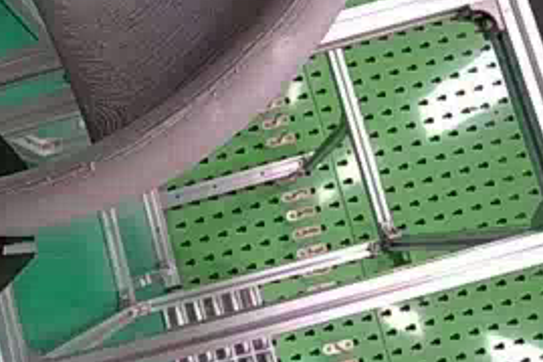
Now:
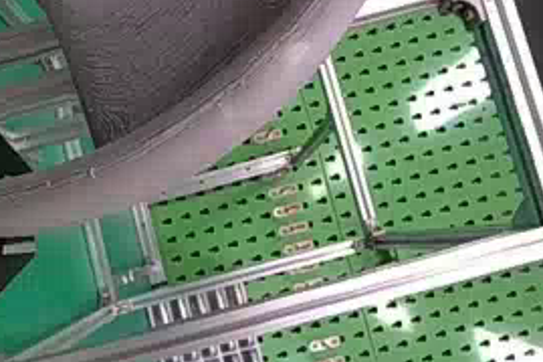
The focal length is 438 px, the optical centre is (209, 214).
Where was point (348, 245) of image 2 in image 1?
[362, 248]
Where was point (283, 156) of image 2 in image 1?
[296, 161]
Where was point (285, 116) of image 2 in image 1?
[297, 121]
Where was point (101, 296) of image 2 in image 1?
[121, 298]
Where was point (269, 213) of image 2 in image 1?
[282, 217]
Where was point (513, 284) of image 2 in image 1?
[527, 287]
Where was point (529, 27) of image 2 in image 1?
[541, 30]
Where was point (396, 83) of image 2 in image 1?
[408, 88]
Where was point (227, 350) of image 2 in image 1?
[241, 353]
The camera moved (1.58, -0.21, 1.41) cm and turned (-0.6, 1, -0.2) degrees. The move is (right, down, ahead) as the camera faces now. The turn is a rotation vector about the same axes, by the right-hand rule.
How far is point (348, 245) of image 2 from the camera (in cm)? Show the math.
Same point in image 1: (362, 248)
Lens distortion: small
Without the rotation = (362, 248) rotated by (0.6, -1, 0.2) degrees = (353, 244)
Parallax in x = 353 - 348 = 5 px, too small to triangulate
Depth: about 67.9 cm
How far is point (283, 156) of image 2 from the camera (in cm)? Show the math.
Same point in image 1: (296, 161)
Lens distortion: small
Without the rotation = (296, 161) rotated by (0.6, -1, 0.2) degrees = (288, 157)
Parallax in x = 288 - 283 = 5 px, too small to triangulate
Depth: about 110.0 cm
